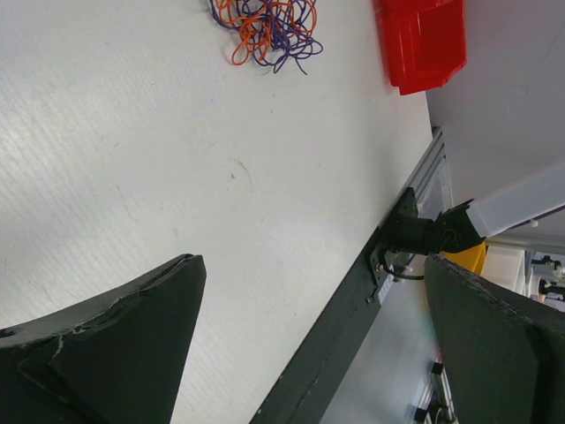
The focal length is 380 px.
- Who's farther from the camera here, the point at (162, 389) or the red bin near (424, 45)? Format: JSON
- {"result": "red bin near (424, 45)"}
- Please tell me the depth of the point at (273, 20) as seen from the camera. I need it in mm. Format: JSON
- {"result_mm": 349}
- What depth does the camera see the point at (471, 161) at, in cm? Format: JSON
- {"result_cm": 82.0}
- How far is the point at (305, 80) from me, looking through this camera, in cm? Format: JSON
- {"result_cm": 43.4}
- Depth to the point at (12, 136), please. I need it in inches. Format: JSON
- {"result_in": 9.2}
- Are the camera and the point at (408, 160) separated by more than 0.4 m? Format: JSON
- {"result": true}
